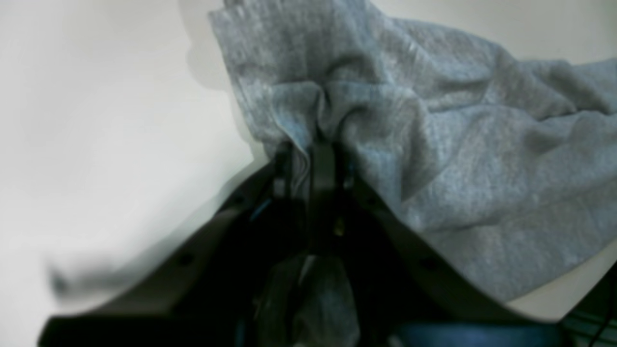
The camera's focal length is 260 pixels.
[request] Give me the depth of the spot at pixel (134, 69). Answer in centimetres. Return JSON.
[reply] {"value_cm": 9.9}
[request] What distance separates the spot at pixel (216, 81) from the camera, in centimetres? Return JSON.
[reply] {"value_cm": 10.8}
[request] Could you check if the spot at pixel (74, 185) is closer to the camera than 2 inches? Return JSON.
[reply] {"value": false}
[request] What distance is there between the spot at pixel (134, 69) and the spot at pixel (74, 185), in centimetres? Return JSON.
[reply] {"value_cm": 4.9}
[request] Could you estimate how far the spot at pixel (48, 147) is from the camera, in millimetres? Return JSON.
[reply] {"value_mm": 93}
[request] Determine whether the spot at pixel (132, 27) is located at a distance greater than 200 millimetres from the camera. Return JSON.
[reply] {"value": false}
